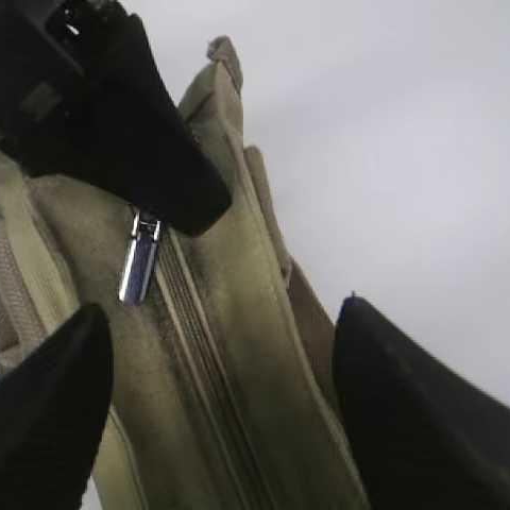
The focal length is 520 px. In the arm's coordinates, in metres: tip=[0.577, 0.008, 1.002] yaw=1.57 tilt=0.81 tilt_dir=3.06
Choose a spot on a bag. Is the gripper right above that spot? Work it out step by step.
Bag: pixel (251, 312)
Spot straight below the gripper: (206, 374)
Gap right in the picture ≈ 0.014 m
Gap up in the picture ≈ 0.018 m
Picture right, in the arm's axes = (cos(yaw), sin(yaw)) = (cos(1.57), sin(1.57)) = (0.001, 1.000)
Picture up, in the arm's axes = (-sin(yaw), cos(yaw)) = (-1.000, 0.001)
Move = gap right × picture right + gap up × picture up = 0.014 × (0.001, 1.000) + 0.018 × (-1.000, 0.001) = (-0.018, 0.014) m
Goal = tip + move = (0.577, 0.008) + (-0.018, 0.014) = (0.559, 0.022) m
Distance to move = √((-0.018)² + 0.014²) = 0.023 m
Lined up (within 0.02 m)? 0.023 ≥ 0.02, so no
